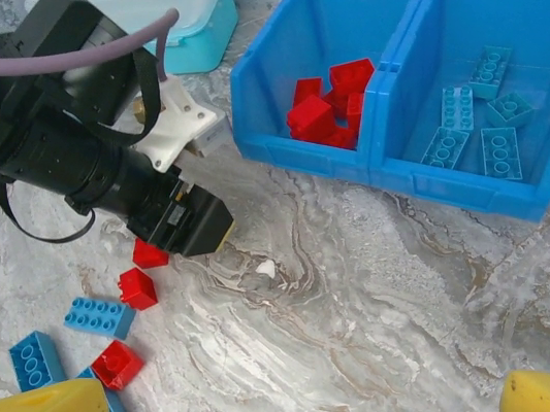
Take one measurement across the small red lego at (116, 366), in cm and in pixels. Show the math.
True size ≈ 3.7 cm
Opposite edges: (102, 353), (131, 380)
Size in pixels = √((131 − 102)² + (380 − 353)²) = 40 px
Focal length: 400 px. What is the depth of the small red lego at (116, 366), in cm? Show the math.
Distance = focal length × true size / size in pixels = 400 × 3.7 / 40 = 37.0 cm
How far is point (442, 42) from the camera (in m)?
0.47
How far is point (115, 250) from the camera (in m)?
0.46
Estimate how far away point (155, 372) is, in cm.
37.8
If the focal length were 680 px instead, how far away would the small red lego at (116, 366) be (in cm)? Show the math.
Distance = focal length × true size / size in pixels = 680 × 3.7 / 40 = 62.9 cm
